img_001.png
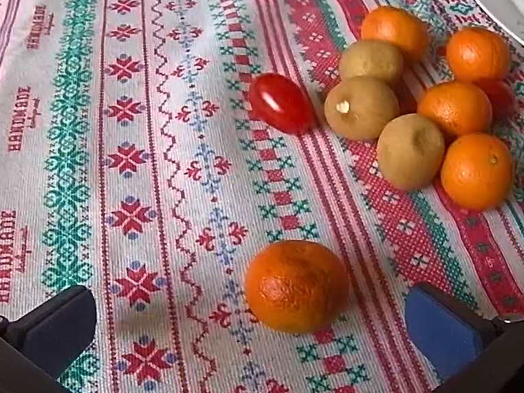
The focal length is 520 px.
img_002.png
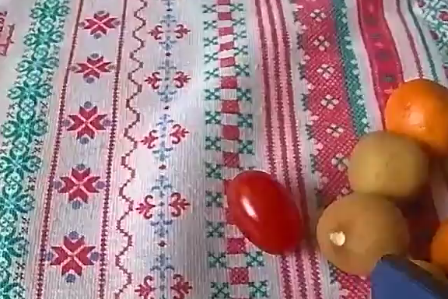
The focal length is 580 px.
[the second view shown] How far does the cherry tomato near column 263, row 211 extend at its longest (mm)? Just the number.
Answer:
32
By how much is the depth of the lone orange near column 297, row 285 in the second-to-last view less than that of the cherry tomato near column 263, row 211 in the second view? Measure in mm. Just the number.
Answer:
45
